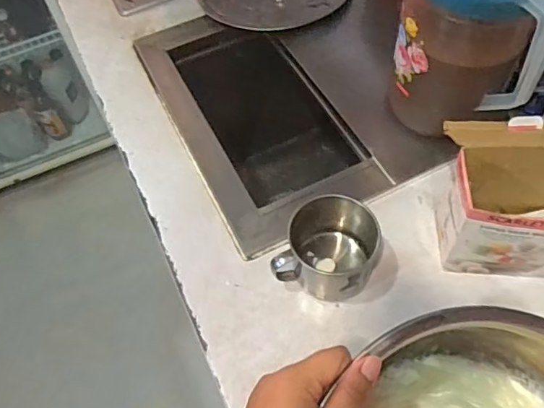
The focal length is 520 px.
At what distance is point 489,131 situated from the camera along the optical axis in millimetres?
582

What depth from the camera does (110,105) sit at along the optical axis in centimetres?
77.1

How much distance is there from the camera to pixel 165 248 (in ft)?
2.096

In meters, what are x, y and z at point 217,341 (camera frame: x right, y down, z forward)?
(-0.060, 0.146, 0.579)

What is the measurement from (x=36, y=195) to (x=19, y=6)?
65.6 cm

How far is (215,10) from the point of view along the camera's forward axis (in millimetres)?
854

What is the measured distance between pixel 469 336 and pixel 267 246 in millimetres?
255

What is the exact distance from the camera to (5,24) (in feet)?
5.022

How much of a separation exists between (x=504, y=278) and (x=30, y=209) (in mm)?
1675

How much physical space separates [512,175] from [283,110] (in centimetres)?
54.6

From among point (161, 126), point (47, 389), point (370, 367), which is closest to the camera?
point (370, 367)

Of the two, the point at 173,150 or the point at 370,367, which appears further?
the point at 173,150

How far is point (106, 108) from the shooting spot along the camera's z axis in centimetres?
77.2

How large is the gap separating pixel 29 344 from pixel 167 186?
4.672ft

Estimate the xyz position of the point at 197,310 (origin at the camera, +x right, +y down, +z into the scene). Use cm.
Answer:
(-8.4, 11.7, 59.6)

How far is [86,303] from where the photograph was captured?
1.852 m

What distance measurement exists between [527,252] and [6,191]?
1734 millimetres

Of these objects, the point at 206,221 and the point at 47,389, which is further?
the point at 47,389

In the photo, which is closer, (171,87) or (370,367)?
(370,367)

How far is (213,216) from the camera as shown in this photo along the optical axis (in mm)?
654

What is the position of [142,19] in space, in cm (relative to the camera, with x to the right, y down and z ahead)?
(-22.7, -32.4, 87.0)

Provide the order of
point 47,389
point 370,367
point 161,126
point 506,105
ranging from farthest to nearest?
point 47,389 > point 161,126 > point 506,105 > point 370,367

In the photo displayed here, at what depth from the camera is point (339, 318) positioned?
0.583m
